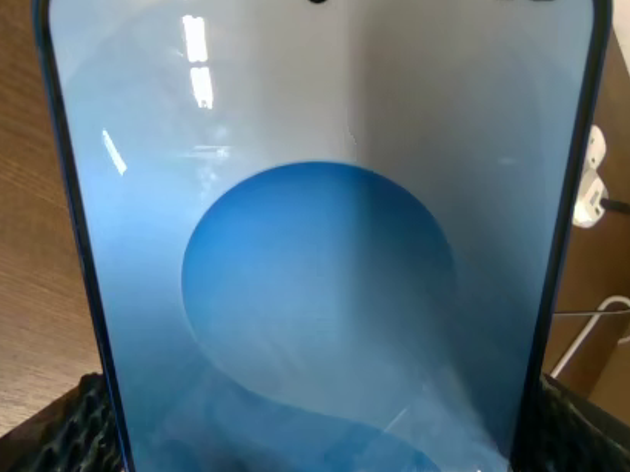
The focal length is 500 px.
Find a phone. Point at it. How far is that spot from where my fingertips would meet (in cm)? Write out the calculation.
Where the fingertips would meet: pixel (320, 402), depth ≈ 9.5 cm
Phone: pixel (321, 102), depth ≈ 7.0 cm
Forward = object depth - fingertip depth = 7.0 - 9.5 = -2.5 cm
Right of the fingertips ≈ 0.0 cm
Down from the fingertips ≈ -5.1 cm
Straight-line distance = sqrt(forward^2 + right^2 + down^2) = sqrt((-2.5)^2 + 0.0^2 + (-5.1)^2) = 5.7 cm
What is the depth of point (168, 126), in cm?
7.1
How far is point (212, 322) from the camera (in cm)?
8.4
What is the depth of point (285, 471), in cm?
9.5
